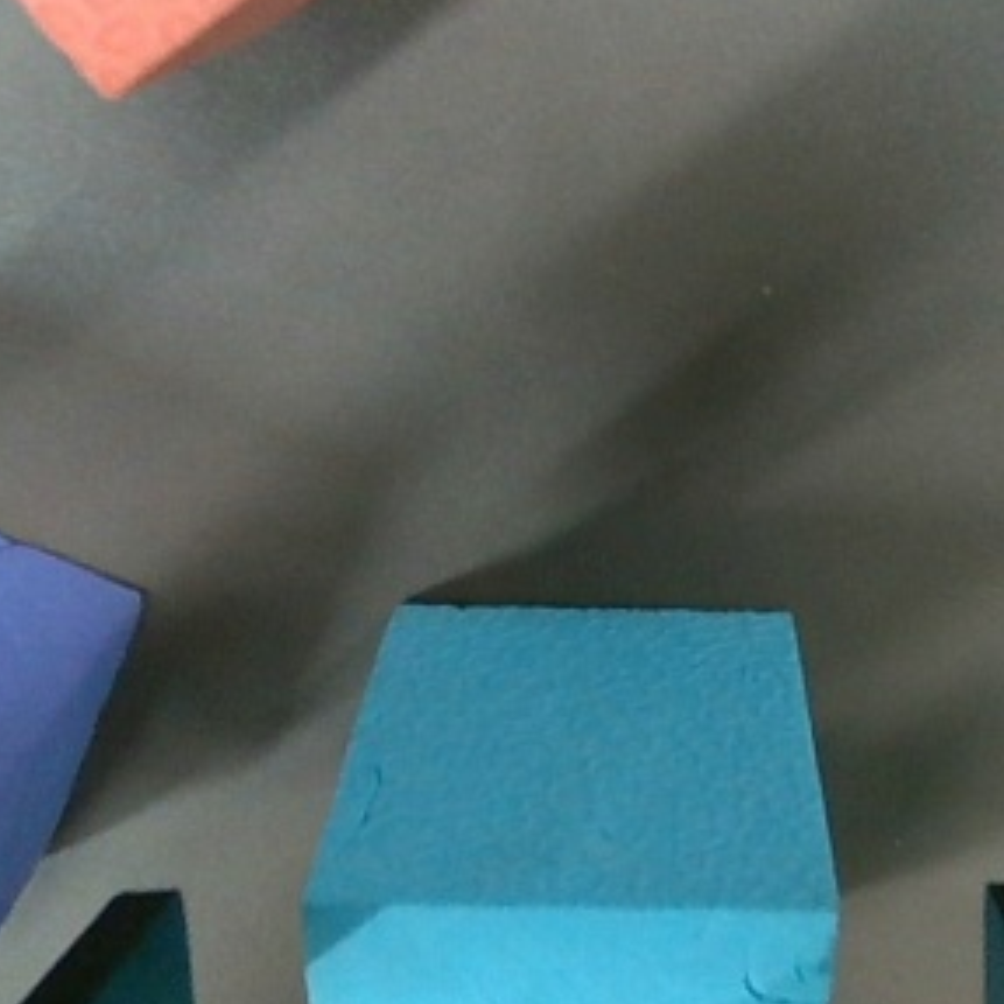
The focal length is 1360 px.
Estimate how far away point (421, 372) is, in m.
0.181
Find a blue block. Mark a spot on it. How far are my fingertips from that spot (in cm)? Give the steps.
Where the fingertips would meet: pixel (590, 907), depth: about 16.4 cm
Blue block: pixel (575, 872), depth: about 14.8 cm
Ahead = object depth - fingertip depth = 14.8 - 16.4 = -1.6 cm
Right of the fingertips: about -0.1 cm
Down from the fingertips: about -1.0 cm
Total distance = sqrt(ahead^2 + right^2 + down^2) = sqrt((-1.6)^2 + (-0.1)^2 + (-1.0)^2) = 1.9 cm
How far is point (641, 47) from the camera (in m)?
0.163
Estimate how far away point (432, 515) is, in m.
0.189
